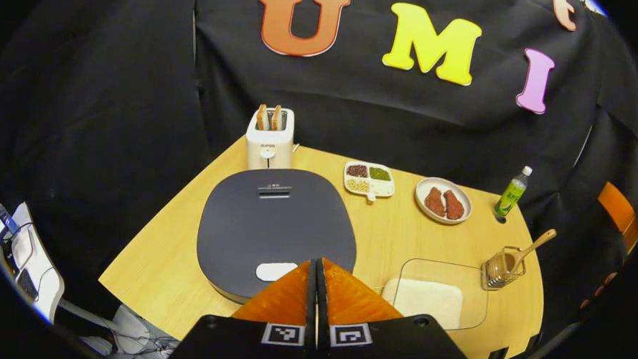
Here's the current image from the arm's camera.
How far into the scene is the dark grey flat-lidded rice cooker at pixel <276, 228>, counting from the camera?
0.29m

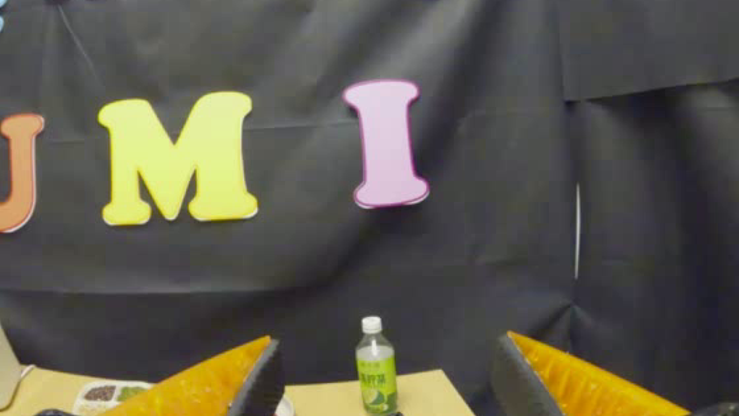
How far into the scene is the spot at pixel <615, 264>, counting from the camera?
0.85m

